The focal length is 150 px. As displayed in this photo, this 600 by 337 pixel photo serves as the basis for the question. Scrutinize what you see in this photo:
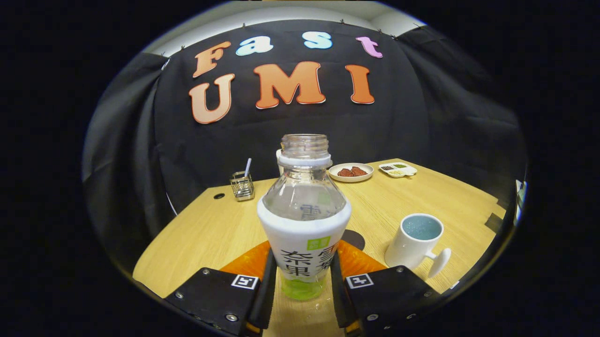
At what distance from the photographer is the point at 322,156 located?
86 millimetres

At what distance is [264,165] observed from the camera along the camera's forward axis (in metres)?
0.745

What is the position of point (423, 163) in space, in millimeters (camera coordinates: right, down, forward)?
(910, -98, 917)

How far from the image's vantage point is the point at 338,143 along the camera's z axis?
766 millimetres

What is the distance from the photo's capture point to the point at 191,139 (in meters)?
0.636

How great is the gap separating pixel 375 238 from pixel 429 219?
12.5 centimetres

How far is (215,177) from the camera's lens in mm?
728

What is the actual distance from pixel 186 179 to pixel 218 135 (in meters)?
0.355

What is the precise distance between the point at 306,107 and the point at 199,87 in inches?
24.18

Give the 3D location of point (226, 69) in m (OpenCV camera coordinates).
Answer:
(-0.410, -0.633, 0.539)

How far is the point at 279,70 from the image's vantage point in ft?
1.924

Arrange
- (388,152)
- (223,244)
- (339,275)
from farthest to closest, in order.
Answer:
(388,152) → (223,244) → (339,275)

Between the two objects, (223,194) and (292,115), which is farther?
(292,115)

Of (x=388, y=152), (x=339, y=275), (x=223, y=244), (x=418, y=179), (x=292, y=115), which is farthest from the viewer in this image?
(x=388, y=152)

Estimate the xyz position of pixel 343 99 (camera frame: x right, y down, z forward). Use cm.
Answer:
(20.7, -44.7, 69.3)

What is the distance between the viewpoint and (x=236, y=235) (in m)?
0.315

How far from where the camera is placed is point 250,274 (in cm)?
7.7

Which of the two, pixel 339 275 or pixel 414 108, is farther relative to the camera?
pixel 414 108

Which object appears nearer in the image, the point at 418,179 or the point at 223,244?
the point at 223,244

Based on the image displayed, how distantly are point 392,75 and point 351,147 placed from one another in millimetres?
686

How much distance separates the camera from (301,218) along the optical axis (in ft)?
0.259

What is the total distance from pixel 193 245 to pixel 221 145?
57.3 centimetres

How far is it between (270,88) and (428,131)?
1.127m
